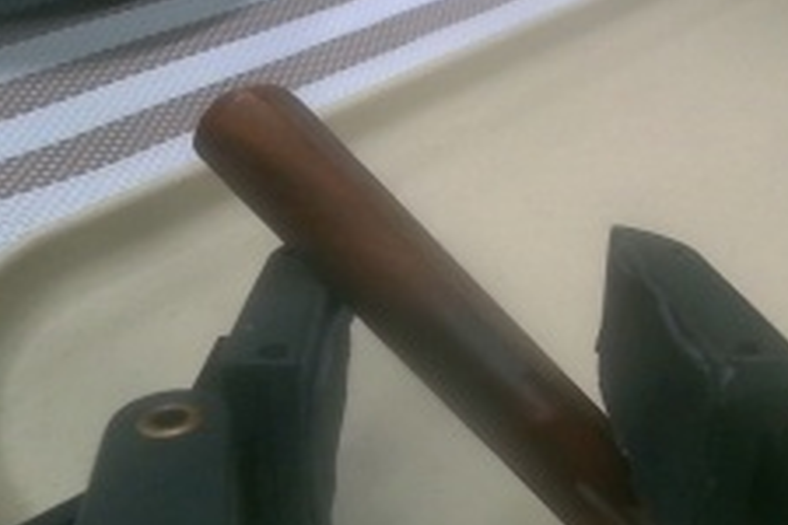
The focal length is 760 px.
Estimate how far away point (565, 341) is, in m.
0.156
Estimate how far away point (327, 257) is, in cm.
8.5
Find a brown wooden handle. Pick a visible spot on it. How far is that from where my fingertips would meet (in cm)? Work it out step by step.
Where the fingertips would meet: pixel (467, 296), depth ≈ 11.4 cm
Brown wooden handle: pixel (271, 148), depth ≈ 8.4 cm
Ahead = object depth − fingertip depth = 8.4 − 11.4 = -3.0 cm
Right of the fingertips ≈ -2.4 cm
Down from the fingertips ≈ -1.8 cm
Total distance = √(ahead² + right² + down²) = √((-3.0)² + (-2.4)² + (-1.8)²) = 4.2 cm
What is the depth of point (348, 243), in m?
0.084
